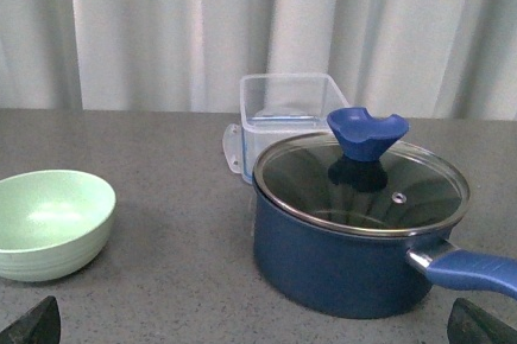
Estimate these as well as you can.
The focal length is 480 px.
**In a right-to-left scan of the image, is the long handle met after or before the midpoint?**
before

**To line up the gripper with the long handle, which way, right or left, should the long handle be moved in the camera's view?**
left

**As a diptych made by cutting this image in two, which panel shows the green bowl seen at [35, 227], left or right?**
left

